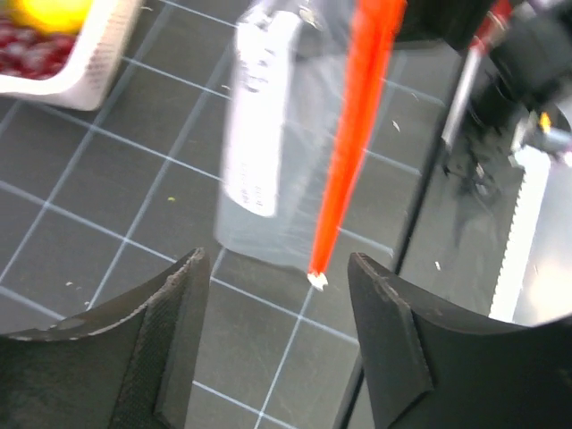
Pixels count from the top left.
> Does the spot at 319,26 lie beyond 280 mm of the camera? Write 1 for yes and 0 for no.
0
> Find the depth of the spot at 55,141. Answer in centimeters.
That's 42.9 cm.
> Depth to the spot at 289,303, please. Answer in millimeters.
Somewhere near 383 mm.
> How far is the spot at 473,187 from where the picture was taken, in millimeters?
The depth is 415 mm.
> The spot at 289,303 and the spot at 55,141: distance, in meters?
Best guess: 0.347 m.
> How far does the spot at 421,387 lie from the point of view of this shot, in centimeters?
That's 7.6 cm.
